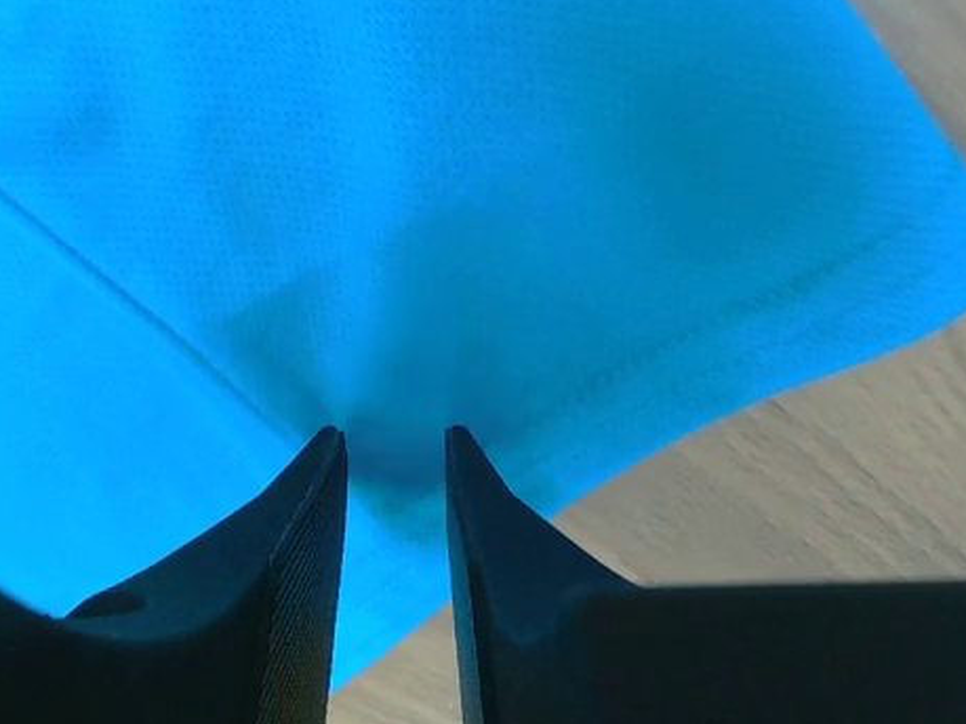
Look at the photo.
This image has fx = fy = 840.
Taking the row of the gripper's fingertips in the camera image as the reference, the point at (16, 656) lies below it.
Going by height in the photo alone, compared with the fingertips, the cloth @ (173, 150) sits higher.
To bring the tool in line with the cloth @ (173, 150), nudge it left.
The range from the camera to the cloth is 13 cm.
